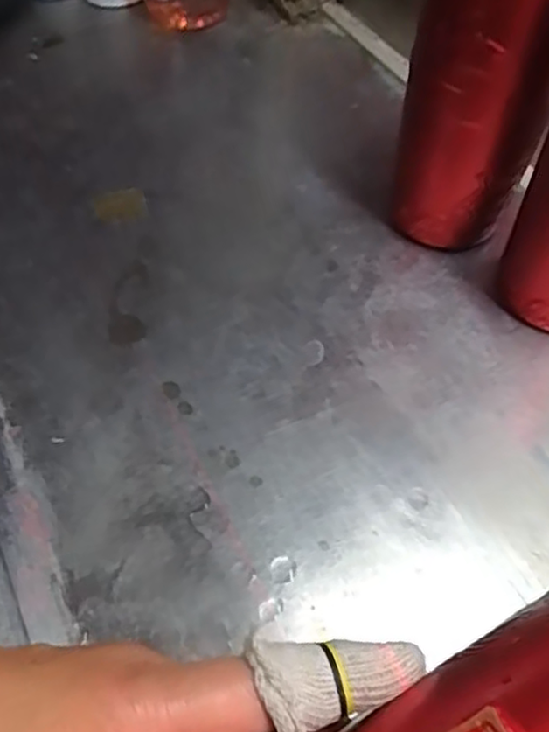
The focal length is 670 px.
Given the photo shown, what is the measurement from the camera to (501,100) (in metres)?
0.371

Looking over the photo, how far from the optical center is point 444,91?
38.6 cm

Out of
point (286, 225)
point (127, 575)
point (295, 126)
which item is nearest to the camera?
point (127, 575)

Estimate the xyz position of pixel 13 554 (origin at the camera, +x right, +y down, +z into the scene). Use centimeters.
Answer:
(-12.7, 9.2, 32.1)

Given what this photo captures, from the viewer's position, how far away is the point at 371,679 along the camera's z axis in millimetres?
196

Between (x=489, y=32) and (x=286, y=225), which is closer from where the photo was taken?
(x=489, y=32)

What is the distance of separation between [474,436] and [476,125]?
175mm

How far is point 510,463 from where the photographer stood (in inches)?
14.40

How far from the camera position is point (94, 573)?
1.052ft

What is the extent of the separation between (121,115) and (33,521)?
1.208 ft

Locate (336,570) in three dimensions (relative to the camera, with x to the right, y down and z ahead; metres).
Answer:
(0.030, 0.099, 0.326)

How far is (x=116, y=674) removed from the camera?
7.39 inches

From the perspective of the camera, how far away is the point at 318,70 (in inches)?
23.78

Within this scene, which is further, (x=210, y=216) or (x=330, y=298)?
(x=210, y=216)

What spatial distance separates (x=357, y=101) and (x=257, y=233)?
177mm

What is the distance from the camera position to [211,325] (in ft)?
1.373

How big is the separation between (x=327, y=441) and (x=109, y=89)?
1.301ft

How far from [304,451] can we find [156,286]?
0.152 meters

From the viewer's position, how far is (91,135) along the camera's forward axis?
547mm

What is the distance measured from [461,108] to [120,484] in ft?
0.919

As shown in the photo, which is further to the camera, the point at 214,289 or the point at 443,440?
the point at 214,289

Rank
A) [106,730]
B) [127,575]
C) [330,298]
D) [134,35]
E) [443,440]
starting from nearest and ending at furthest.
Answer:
[106,730] → [127,575] → [443,440] → [330,298] → [134,35]

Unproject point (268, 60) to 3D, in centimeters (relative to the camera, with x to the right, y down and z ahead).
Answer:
(-0.6, -28.2, 62.6)
